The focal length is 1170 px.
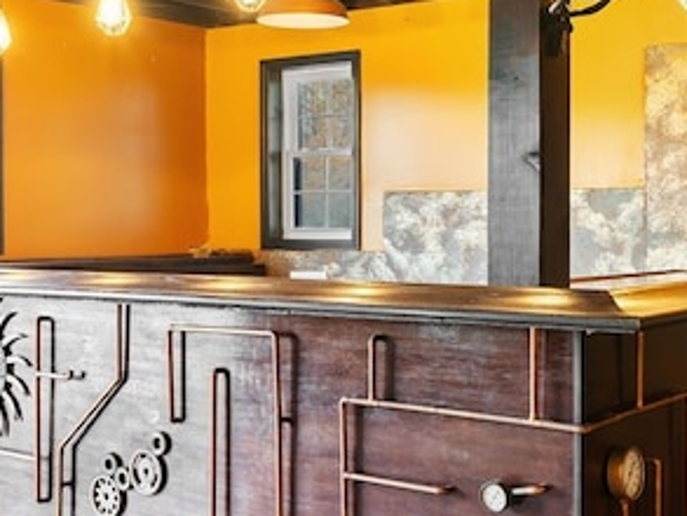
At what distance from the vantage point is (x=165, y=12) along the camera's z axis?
279 inches

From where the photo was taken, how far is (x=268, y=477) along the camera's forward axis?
10.8 feet

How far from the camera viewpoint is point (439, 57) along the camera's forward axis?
21.4 ft

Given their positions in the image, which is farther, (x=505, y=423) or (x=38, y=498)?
(x=38, y=498)

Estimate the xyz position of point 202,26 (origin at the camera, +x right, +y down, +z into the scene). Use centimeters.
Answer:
(-89, -147, 744)

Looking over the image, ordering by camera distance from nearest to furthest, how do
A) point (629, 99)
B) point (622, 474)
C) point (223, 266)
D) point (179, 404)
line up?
point (622, 474) < point (179, 404) < point (629, 99) < point (223, 266)

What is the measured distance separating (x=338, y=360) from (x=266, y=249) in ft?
13.7

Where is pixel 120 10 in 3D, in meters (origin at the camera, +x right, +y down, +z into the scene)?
(-0.88, -0.98, 4.62)

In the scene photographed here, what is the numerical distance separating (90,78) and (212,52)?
1.03 meters

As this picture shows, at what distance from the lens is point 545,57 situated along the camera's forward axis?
10.3 ft

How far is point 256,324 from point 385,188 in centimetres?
349

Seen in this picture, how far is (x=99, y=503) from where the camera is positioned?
146 inches

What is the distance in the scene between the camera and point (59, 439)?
3.83 meters

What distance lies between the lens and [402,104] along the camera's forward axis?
6659mm

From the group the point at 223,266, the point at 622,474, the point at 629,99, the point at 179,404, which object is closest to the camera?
the point at 622,474

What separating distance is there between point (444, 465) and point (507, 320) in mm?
478

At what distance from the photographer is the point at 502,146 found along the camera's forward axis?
3.18 metres

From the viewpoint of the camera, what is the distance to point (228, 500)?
11.1ft

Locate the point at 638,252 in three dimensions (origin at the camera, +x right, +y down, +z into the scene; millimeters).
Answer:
(1448, -29, 5717)

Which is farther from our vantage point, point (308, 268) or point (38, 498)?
point (308, 268)

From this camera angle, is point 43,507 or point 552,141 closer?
point 552,141

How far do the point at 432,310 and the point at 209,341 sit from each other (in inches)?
34.5

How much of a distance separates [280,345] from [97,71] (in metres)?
3.93
